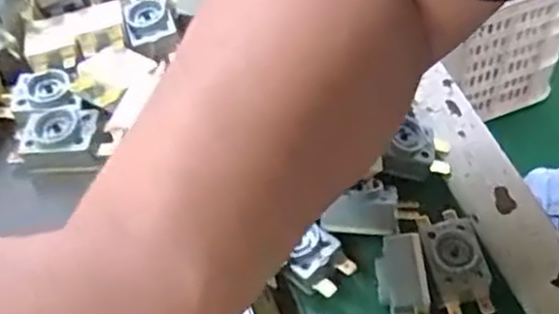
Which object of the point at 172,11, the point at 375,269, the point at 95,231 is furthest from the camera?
the point at 172,11

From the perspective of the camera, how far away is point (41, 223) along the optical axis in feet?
1.176

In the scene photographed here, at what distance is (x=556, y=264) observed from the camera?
337mm

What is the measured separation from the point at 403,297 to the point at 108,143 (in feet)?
0.539

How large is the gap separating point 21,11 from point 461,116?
0.824 feet

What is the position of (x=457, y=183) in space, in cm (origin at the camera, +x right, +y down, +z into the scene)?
(9.8, 1.5, 37.3)

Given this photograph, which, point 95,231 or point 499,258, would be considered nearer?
point 95,231

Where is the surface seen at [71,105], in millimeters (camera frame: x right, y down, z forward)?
(-106, -27, 366)

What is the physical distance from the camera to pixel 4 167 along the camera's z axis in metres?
0.371

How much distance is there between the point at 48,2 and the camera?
403mm

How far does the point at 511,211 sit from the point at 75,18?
266mm

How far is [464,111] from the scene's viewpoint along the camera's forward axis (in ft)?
1.311

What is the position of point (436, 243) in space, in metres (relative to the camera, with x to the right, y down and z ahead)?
(0.078, 0.043, 0.336)

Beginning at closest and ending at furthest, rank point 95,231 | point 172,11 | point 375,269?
point 95,231 < point 375,269 < point 172,11

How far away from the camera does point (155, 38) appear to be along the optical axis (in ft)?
1.279

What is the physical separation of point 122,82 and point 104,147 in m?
0.035

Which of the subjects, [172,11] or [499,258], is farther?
[172,11]

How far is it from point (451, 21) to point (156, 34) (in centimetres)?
17.6

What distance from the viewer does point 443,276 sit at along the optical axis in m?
0.326

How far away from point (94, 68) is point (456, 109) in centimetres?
20.4

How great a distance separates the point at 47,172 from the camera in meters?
0.363

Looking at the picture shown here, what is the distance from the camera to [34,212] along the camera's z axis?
0.359 m

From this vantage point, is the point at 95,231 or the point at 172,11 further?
the point at 172,11
